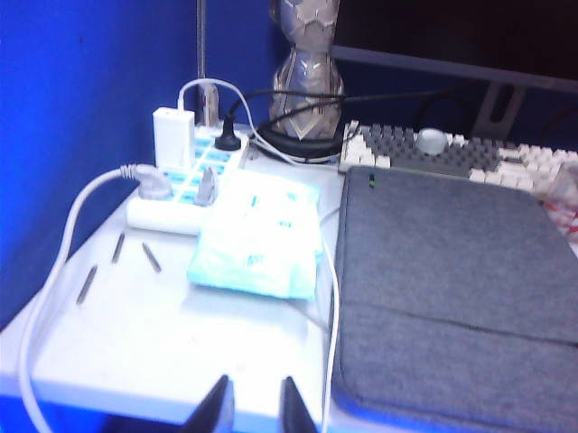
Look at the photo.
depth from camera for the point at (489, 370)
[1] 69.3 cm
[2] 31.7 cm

2

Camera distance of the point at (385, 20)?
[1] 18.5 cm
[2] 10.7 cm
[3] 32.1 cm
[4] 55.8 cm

4

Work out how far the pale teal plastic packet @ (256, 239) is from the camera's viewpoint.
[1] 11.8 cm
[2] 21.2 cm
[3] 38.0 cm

3

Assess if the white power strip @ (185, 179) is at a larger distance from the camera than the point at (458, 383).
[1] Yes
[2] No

1

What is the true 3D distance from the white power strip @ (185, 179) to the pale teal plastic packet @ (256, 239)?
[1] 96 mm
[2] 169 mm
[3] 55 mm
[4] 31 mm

2

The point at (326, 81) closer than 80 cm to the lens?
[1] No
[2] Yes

2

